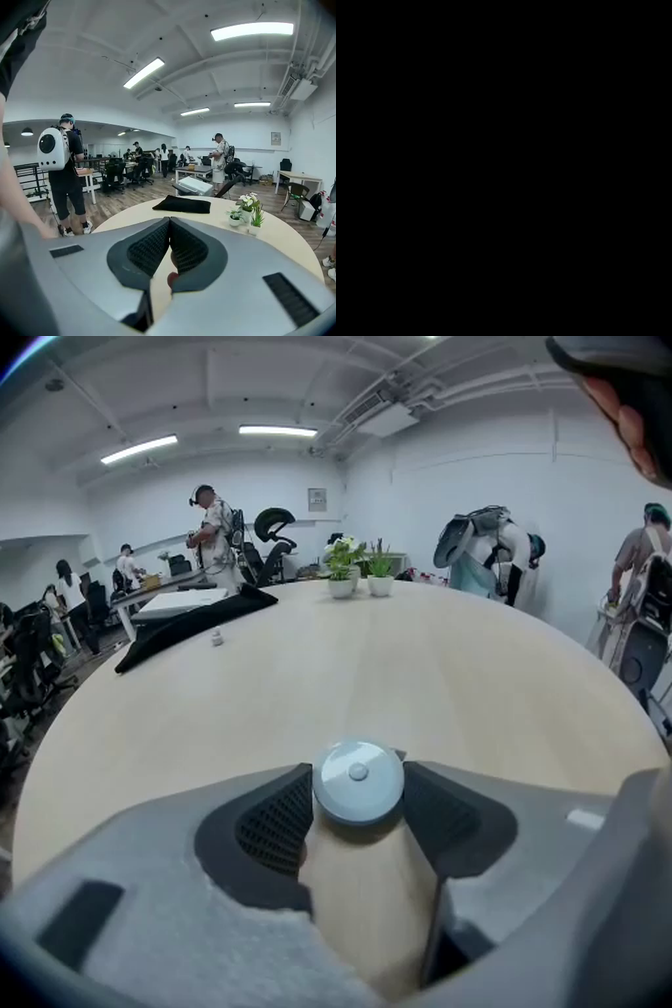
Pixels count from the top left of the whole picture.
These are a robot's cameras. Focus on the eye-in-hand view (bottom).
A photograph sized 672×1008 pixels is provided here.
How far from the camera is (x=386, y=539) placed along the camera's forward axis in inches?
126.84

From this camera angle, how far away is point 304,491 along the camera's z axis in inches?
140.89

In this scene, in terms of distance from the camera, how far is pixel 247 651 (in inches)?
10.62

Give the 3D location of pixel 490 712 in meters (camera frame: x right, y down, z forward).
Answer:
(0.135, 0.037, 0.144)

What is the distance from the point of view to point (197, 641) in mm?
319

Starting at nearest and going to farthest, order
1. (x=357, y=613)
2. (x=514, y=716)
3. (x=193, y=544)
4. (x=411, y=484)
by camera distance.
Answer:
1. (x=514, y=716)
2. (x=357, y=613)
3. (x=193, y=544)
4. (x=411, y=484)

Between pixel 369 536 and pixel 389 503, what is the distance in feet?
2.769

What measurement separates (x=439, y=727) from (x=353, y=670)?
0.347 ft

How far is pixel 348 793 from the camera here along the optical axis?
93mm

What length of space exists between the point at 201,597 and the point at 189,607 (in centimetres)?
11.4

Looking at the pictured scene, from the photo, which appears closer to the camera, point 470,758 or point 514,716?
point 470,758

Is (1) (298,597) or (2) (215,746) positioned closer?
(2) (215,746)

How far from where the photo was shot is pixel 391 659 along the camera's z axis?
0.226 meters

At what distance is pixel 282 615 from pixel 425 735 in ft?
1.131

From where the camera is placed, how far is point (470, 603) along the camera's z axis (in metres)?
0.417

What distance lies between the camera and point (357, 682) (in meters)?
0.197

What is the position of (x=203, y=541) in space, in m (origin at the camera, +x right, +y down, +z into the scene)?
(-1.350, -1.267, 1.582)
